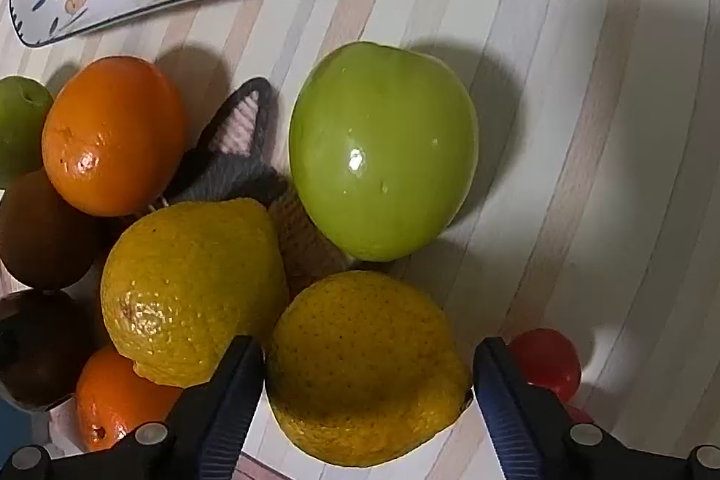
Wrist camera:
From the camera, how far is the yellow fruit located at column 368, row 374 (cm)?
The depth is 10.4 centimeters.
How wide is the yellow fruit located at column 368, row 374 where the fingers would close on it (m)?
I'd say 0.051 meters.
